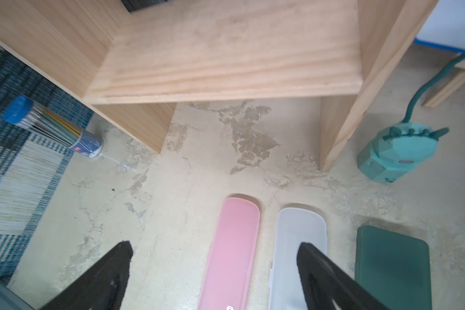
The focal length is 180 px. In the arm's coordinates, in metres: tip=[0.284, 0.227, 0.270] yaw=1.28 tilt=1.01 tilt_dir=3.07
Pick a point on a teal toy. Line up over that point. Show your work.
Teal toy: at (404, 145)
Where the gripper would land: (262, 258)
Gap right in the picture ~ 0.199 m
Gap up in the picture ~ 0.118 m
Picture right, in the arm's axes = (cos(yaw), sin(yaw)) = (cos(1.28), sin(1.28)) = (0.287, 0.958)
Picture up, in the arm's axes = (-sin(yaw), cos(yaw)) = (-0.958, 0.287)
Move = gap right * picture right + gap up * picture up = 0.199 * (0.287, 0.958) + 0.118 * (-0.958, 0.287) = (-0.056, 0.225) m
New position = tip + move = (0.284, 0.227) + (-0.056, 0.225) = (0.228, 0.452) m
Distance to move = sqrt((-0.056)**2 + 0.225**2) = 0.232 m
Lined up before moving (within 0.02 m)? 0.232 >= 0.02, so no
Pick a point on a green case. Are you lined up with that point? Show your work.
Green case: at (392, 269)
Where the gripper would land: (262, 258)
Gap right in the picture ~ 0.171 m
Gap up in the picture ~ -0.010 m
Picture right, in the arm's axes = (cos(yaw), sin(yaw)) = (cos(1.28), sin(1.28)) = (0.287, 0.958)
Picture up, in the arm's axes = (-sin(yaw), cos(yaw)) = (-0.958, 0.287)
Move = gap right * picture right + gap up * picture up = 0.171 * (0.287, 0.958) + (-0.010) * (-0.958, 0.287) = (0.059, 0.161) m
New position = tip + move = (0.284, 0.227) + (0.059, 0.161) = (0.343, 0.388) m
Distance to move = sqrt(0.059**2 + 0.161**2) = 0.171 m
Lined up (within 0.02 m)? 0.171 >= 0.02, so no
